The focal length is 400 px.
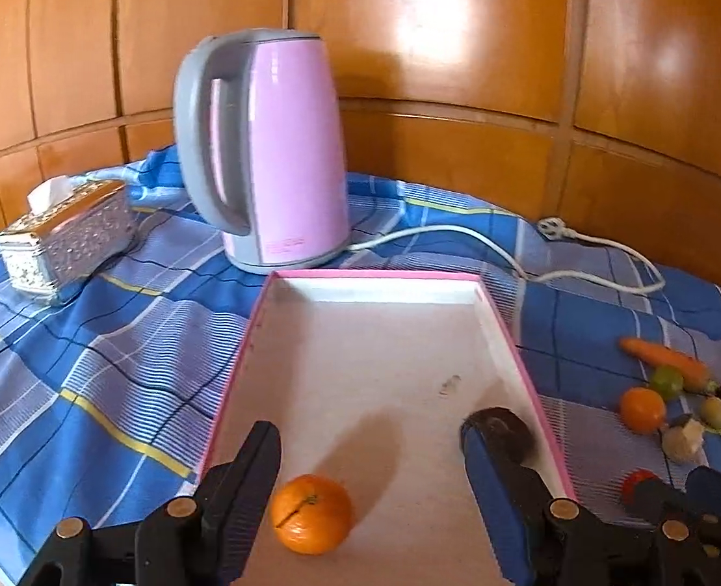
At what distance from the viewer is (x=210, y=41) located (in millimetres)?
264

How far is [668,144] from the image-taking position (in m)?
0.40

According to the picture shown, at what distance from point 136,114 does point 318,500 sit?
0.76 meters

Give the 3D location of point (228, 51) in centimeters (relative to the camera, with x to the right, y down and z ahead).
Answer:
(-11.0, -20.3, 27.7)

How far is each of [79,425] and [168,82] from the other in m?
0.60

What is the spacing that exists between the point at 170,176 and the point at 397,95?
0.42 m

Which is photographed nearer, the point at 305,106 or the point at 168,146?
the point at 305,106

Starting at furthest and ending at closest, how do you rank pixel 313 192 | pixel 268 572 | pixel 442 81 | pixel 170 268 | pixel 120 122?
pixel 120 122
pixel 442 81
pixel 170 268
pixel 313 192
pixel 268 572

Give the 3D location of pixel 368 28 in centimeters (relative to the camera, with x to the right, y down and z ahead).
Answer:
(0.9, -36.1, 46.0)

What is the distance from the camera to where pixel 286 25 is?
48.2 centimetres

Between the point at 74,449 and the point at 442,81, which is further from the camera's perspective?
the point at 442,81

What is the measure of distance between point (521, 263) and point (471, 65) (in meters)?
0.27

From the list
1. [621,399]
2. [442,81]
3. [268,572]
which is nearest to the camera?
[268,572]

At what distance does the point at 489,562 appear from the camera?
16.2 cm

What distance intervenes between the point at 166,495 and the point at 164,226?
0.42 m

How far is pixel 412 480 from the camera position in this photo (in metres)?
0.21

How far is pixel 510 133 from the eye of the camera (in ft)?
1.58

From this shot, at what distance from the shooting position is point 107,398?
24.8 centimetres

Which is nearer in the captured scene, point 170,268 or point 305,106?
point 305,106

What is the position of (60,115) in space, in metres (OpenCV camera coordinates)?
(-0.689, -0.425, 0.661)

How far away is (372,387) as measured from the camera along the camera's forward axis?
27.3 cm

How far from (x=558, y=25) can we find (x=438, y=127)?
0.740 feet

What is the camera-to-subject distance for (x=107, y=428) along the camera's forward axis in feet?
0.74
